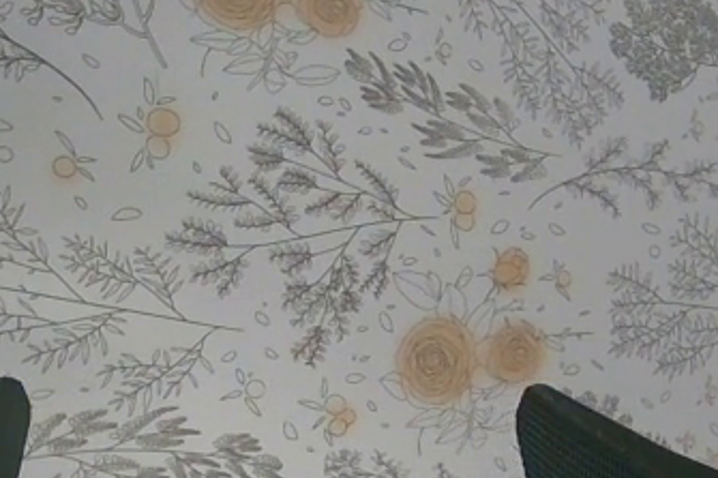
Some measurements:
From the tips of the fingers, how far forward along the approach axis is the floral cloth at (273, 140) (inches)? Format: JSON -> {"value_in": 7.4}
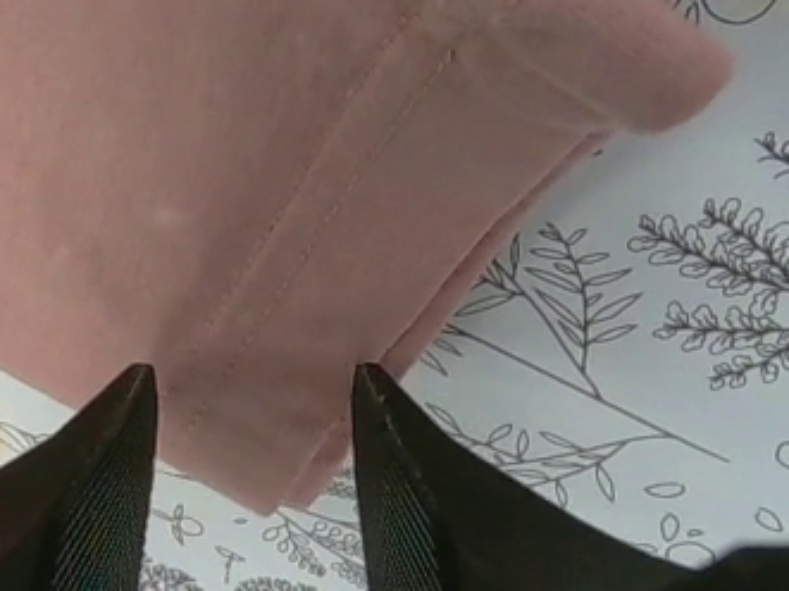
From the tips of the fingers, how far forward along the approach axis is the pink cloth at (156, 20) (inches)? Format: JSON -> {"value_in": 1.0}
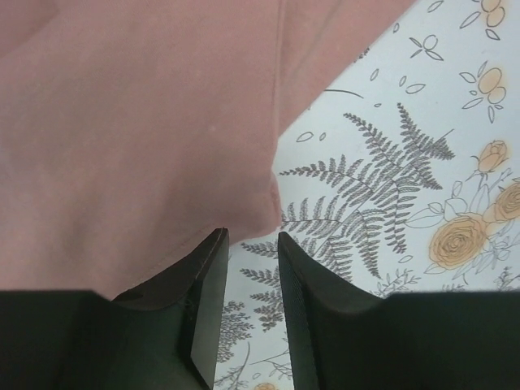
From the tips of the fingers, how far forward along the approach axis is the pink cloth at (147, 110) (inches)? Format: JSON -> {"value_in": 1.1}
